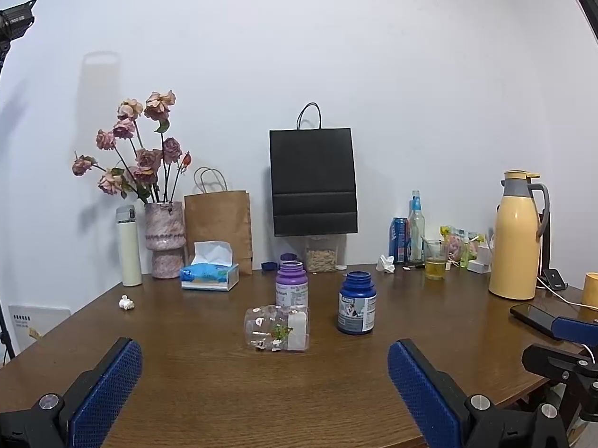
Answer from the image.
I need the width of the blue jar near column 356, row 303. (Unit: inches)
2.4

Find the real distance, not the image one, between the brown table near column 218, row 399 and the tissue box near column 210, row 276. (Unit: inches)
17.4

Identify whichever of the white bottle and the yellow thermos lies farther from the camera.
white bottle

Roughly how long would you say the blue jar near column 356, row 303 is in inches?
4.2

Compute the depth of the tissue box in camera coordinates. (Unit: inches)
28.5

distance from the yellow thermos near column 514, row 237 to the purple jar near column 291, row 284 in inches?
21.3

